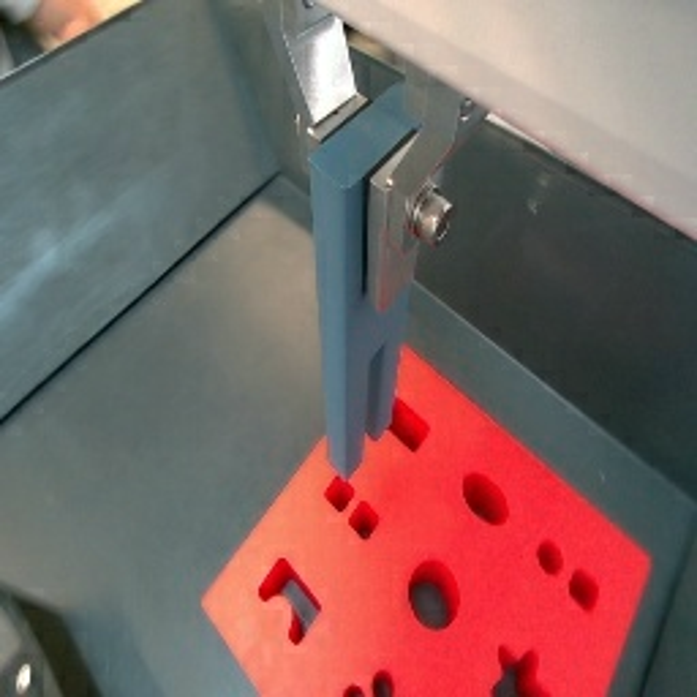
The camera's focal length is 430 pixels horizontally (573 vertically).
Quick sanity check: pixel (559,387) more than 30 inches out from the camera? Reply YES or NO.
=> NO
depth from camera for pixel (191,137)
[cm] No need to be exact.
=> Depth: 49 centimetres.
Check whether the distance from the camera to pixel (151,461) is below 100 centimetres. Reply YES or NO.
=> YES
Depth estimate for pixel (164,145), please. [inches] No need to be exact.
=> 18 inches.
